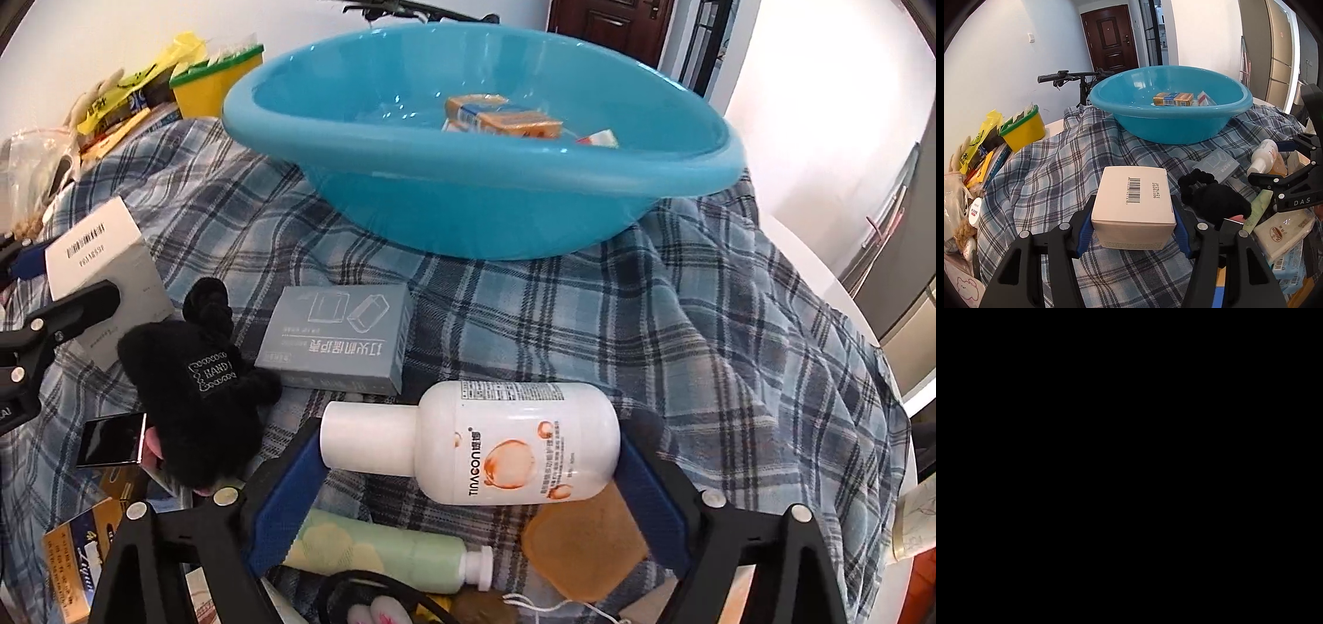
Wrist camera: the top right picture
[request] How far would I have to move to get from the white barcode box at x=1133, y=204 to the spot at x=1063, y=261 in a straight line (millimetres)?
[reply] About 62 mm.
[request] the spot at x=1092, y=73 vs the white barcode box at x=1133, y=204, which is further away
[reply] My answer is the spot at x=1092, y=73.
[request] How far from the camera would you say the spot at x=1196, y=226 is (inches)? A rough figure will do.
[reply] It's 3 in away.
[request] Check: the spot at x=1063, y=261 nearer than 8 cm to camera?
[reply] Yes
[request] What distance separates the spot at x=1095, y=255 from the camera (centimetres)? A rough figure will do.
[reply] It's 12 cm away.
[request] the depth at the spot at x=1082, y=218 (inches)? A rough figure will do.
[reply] 3 in or so.
